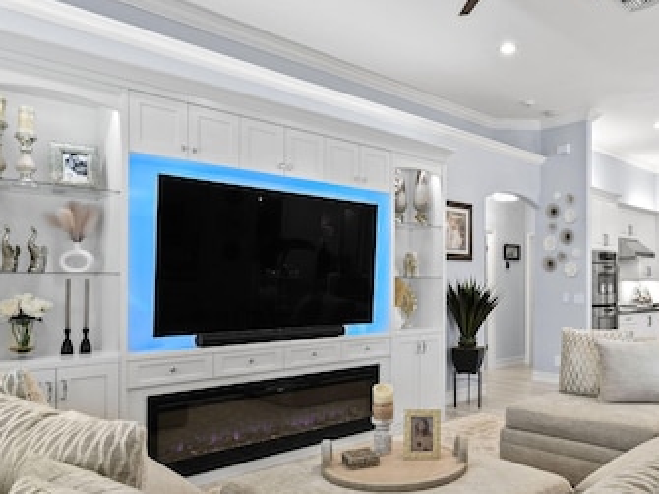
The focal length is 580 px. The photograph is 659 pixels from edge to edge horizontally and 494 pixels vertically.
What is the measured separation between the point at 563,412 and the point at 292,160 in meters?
2.49

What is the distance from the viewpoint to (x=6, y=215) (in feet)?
11.9

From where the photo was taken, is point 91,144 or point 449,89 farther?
point 449,89

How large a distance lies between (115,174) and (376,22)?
6.96ft

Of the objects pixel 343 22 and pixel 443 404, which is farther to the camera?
pixel 443 404

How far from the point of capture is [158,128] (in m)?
3.74

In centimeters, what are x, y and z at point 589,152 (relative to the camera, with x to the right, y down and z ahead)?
(298, -109, 635)

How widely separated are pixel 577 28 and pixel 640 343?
2413 millimetres

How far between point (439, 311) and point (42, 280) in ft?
9.86

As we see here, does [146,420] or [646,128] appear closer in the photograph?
[146,420]

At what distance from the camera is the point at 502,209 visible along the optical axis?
8546 millimetres

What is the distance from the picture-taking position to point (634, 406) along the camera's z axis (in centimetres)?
323

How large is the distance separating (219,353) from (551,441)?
2.13m

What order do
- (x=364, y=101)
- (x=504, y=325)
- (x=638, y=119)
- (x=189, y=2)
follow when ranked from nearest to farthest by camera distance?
1. (x=189, y=2)
2. (x=364, y=101)
3. (x=638, y=119)
4. (x=504, y=325)

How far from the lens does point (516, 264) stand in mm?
8866

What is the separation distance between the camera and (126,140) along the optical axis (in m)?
3.63

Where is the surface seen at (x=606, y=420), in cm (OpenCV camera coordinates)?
(156, 98, 303)

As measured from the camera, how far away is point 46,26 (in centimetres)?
387

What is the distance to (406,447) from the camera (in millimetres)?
2585

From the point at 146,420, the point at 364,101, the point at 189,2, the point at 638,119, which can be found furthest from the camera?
the point at 638,119

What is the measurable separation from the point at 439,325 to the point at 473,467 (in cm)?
275

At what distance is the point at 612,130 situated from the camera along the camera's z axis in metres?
6.94

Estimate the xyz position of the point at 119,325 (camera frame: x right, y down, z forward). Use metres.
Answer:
(-1.15, 0.45, 3.56)
